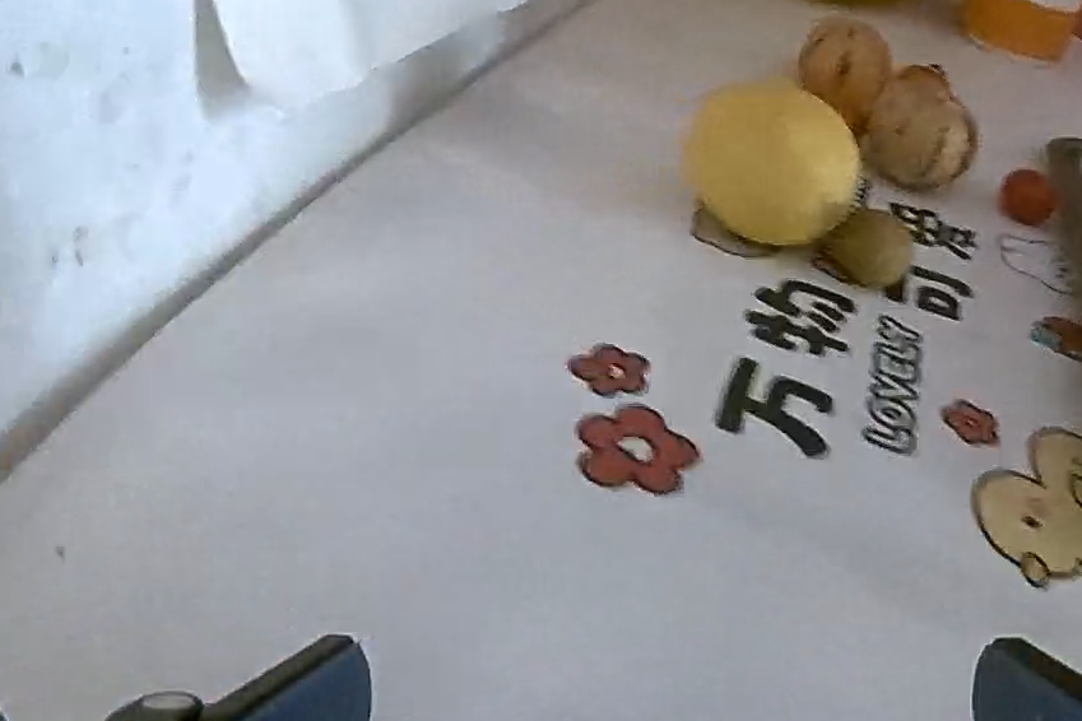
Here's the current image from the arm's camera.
### Would the big yellow fruit near (774,162) be cut away before the middle if you cropped the photo bit by bit from its right side?
Yes.

### Mirror this picture across its vertical midline: is the big yellow fruit near (774,162) now right or left of centre?
Left.

